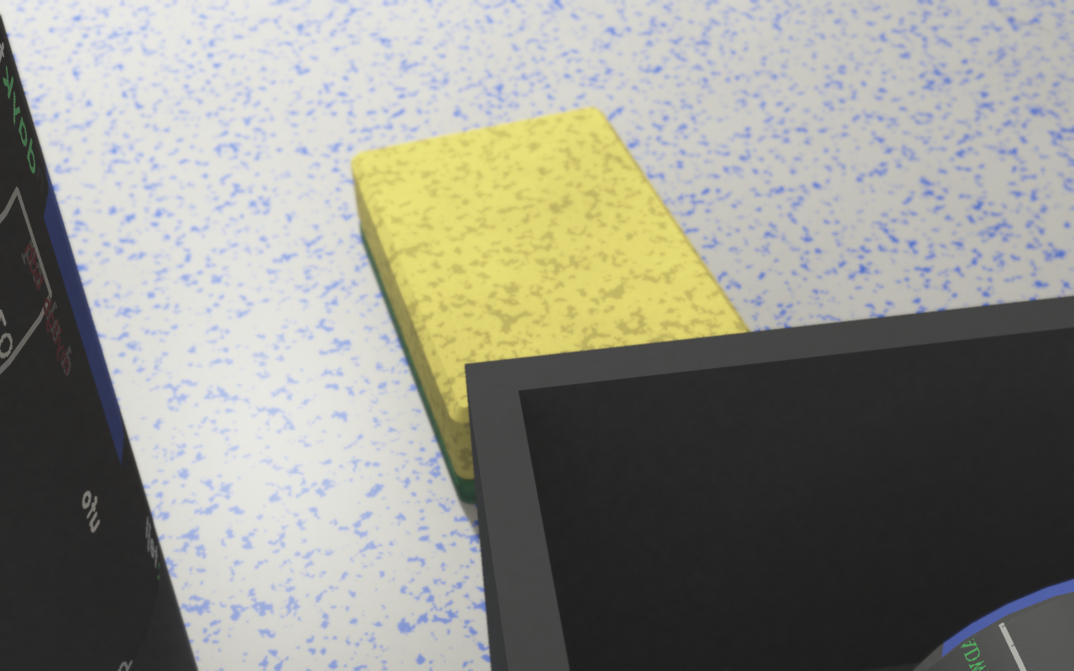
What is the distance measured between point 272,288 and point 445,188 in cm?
4.8

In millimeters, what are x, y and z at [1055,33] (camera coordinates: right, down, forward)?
(147, -86, 408)

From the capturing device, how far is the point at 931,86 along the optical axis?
0.388 meters

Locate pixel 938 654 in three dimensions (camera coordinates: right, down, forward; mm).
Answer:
(49, 39, 175)

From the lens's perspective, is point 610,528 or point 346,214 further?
point 346,214

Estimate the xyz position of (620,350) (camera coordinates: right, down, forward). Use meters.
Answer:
(0.011, 0.002, 0.195)

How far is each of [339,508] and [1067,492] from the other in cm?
13.3

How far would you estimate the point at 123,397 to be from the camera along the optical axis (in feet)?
0.993

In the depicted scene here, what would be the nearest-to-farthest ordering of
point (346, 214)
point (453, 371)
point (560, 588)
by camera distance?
point (560, 588)
point (453, 371)
point (346, 214)

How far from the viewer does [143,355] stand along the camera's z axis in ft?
1.027

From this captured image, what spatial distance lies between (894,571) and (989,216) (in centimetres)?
14.4

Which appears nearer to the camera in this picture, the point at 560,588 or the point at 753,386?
the point at 753,386

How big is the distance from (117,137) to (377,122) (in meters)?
0.069

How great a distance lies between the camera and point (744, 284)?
0.325 meters

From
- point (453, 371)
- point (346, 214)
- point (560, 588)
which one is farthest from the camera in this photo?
point (346, 214)

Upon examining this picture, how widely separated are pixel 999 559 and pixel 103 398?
0.138 meters

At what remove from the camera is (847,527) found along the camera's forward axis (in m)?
0.216

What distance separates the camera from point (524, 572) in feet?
0.543

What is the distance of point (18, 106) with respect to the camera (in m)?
0.163

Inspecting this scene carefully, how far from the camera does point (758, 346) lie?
0.638ft

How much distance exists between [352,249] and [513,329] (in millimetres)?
76

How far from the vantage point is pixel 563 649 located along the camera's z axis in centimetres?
15.7
